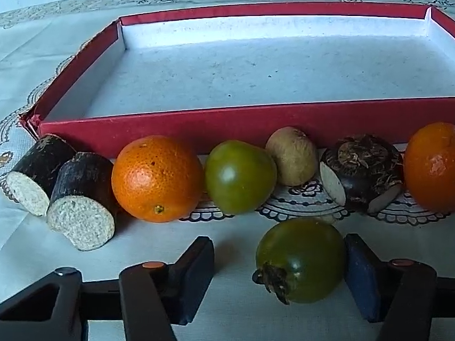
Query: Sweeping across the image from its right edge, which of the dark bulb near (362,174) or the brown round fruit near (293,155) would the gripper draw level with first?
Result: the dark bulb
Query: If the brown round fruit near (293,155) stays put and the dark bulb near (362,174) is nudged sideways toward it, is the dark bulb near (362,174) nudged left or right?
Result: left
Query: With x increasing rightward, is the step dx from the image centre to the green tomato near (301,259) positive?
Result: yes
